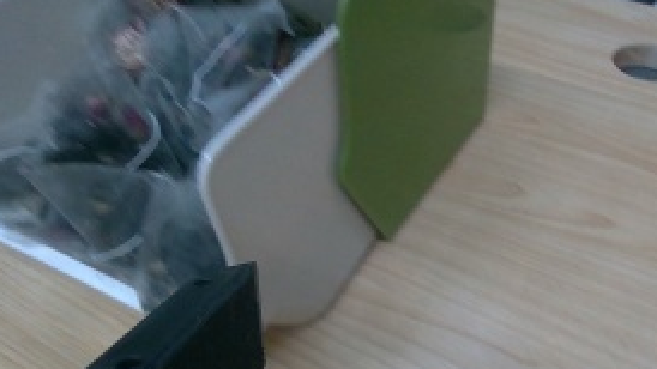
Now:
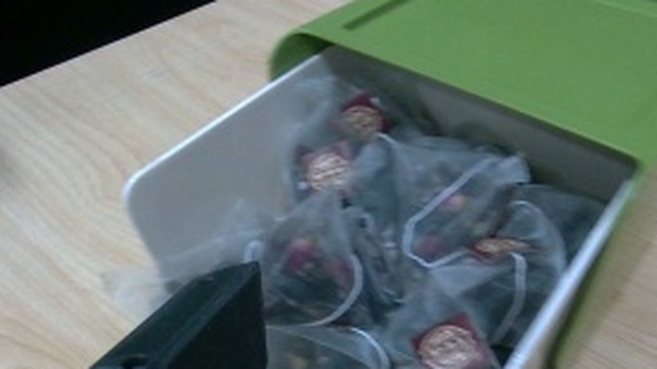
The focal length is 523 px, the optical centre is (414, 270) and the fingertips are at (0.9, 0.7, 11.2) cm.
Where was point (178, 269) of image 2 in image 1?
out of view
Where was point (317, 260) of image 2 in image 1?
[110, 116]
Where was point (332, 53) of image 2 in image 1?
out of view
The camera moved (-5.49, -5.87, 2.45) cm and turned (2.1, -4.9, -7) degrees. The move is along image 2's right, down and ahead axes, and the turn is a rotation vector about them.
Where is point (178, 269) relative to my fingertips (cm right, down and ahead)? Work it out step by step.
In image 1: out of view, so can't triangulate
Estimated depth ≈ 18.8 cm
Right of the camera = (x - centre x) * depth / focal length = (178 - 414) * 18.8 / 523 = -8.5 cm
Down from the camera = (y - centre y) * depth / focal length = (269 - 270) * 18.8 / 523 = 0.0 cm
Offset = (right, down, depth) - fingertips = (-8.5, 0.0, 18.8) - (0.9, 0.7, 11.2) = (-9.4, -0.7, 7.6) cm
Between the fingers? no
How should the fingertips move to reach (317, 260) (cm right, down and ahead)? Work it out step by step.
In image 1: (110, 116)
Lens distortion: small
Corrected for the turn = (110, 116) rotated by (-2.1, 4.9, 7) degrees = (188, 111)
Shift in y = 111 - 260 = -149 px
Pixels from centre = 111 - 270 = -159 px
Depth = (focal length * move down - pixels from centre * move ahead) / shift = (523 * (-5.87) - (-159) * 2.45) / (-149) = (-3070.01 - (-389.55)) / (-149) = -2680.46 / (-149) = 18.0 cm
Right of the camera = (x - centre x) * depth / focal length = (317 - 414) * 18.0 / 523 = -3.3 cm
Down from the camera = (y - centre y) * depth / focal length = (260 - 270) * 18.0 / 523 = -0.3 cm
Offset = (right, down, depth) - fingertips = (-3.3, -0.3, 18.0) - (0.9, 0.7, 11.2) = (-4.2, -1.0, 6.8) cm
Between the fingers? no
